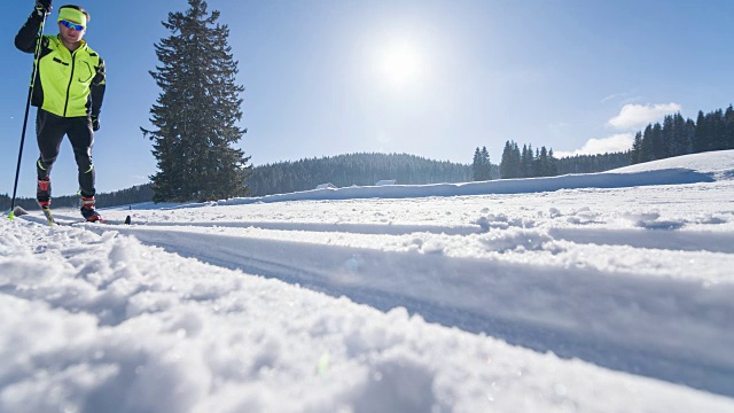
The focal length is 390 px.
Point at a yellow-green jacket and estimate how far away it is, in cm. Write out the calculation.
Position in the image: (63, 75)
Opposite edges: (23, 25), (98, 115)
Apparent span = √((98 − 23)² + (115 − 25)²) = 117 px
Actual span ≈ 91.8 cm
Depth = focal length × actual span / apparent span = 390 × 91.8 / 117 = 306.0 cm
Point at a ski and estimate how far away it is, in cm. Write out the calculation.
Position in the image: (65, 223)
Opposite edges: (46, 218), (131, 223)
Apparent span = √((131 − 46)² + (223 − 218)²) = 85 px
Actual span ≈ 67.2 cm
Depth = focal length × actual span / apparent span = 390 × 67.2 / 85 = 308.3 cm
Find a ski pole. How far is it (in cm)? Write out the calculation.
Position in the image: (26, 110)
Opposite edges: (10, 218), (45, 12)
Apparent span = √((45 − 10)² + (218 − 12)²) = 209 px
Actual span ≈ 159.9 cm
Depth = focal length × actual span / apparent span = 390 × 159.9 / 209 = 298.4 cm
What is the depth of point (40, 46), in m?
2.97
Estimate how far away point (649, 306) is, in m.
1.19
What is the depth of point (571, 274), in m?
1.30
